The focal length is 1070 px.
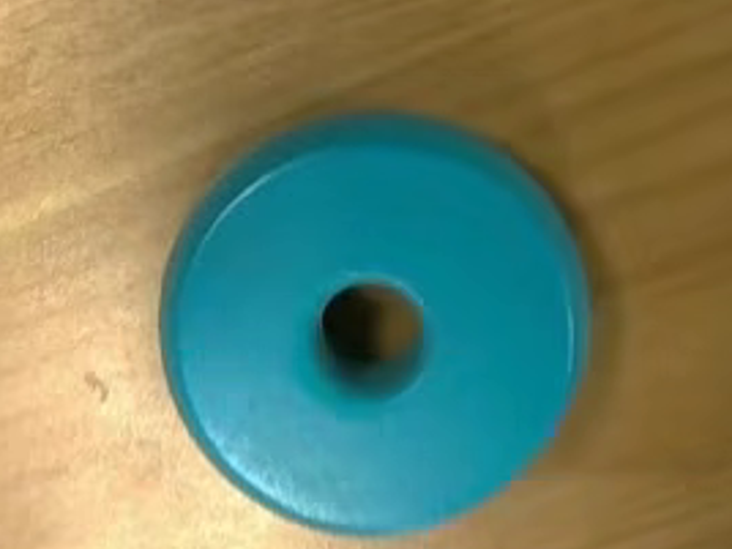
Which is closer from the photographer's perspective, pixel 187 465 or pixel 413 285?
pixel 413 285

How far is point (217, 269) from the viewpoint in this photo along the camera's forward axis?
0.497 feet

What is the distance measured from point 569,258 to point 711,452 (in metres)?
0.046

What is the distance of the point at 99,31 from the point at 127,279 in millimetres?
39

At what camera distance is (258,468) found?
0.513 ft

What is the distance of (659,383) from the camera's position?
0.173 meters

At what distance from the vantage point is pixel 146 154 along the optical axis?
16.7 centimetres

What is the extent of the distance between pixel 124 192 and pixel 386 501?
0.206ft

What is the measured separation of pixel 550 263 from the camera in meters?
0.150

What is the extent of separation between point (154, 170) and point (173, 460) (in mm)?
48

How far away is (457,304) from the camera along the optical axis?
151mm

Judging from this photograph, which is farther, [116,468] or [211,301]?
[116,468]

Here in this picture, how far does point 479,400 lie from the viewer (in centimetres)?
15.4

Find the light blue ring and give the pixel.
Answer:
(258,342)

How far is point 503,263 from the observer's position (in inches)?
5.91

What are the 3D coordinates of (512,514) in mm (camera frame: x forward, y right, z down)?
(177, 24, 39)

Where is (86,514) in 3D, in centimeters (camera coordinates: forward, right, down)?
(17.9, -4.7, 4.0)
